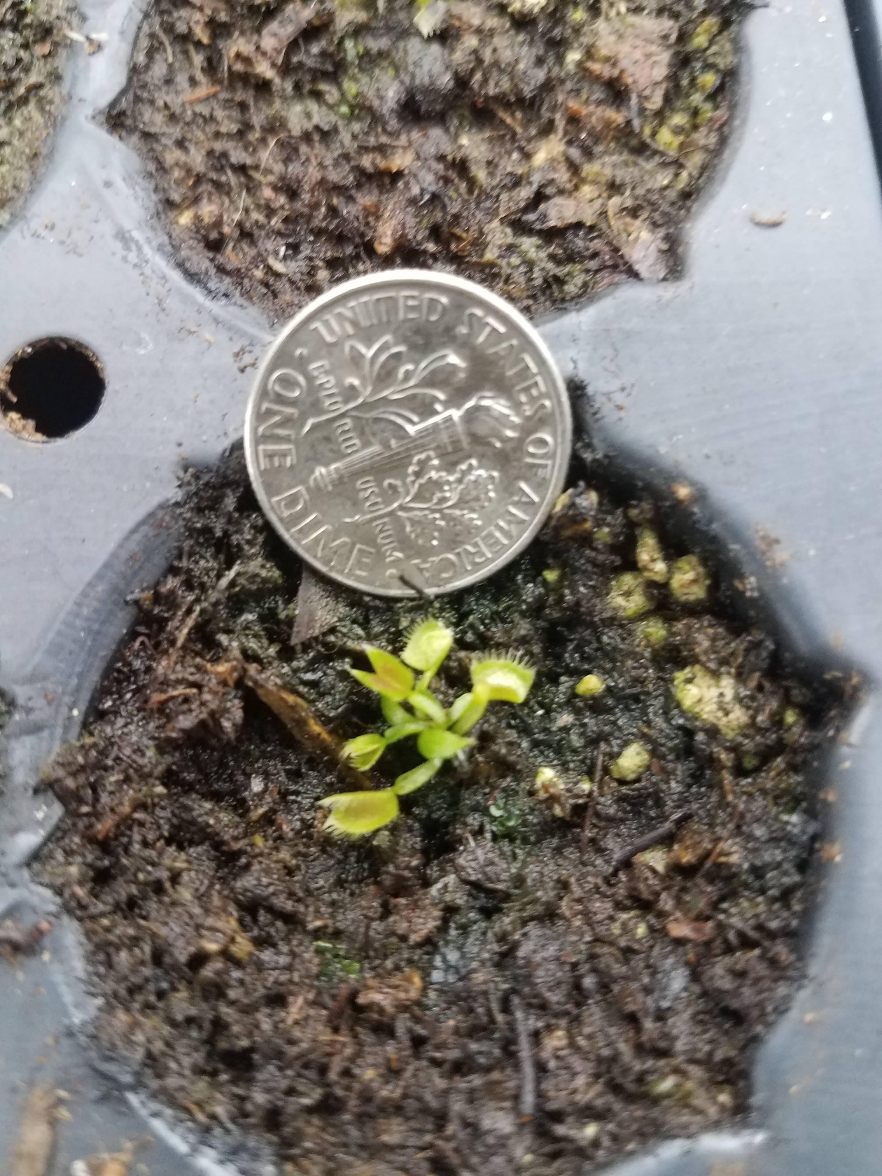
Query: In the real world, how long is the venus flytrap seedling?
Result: 1.3 cm.
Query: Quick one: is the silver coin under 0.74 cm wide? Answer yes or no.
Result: No.
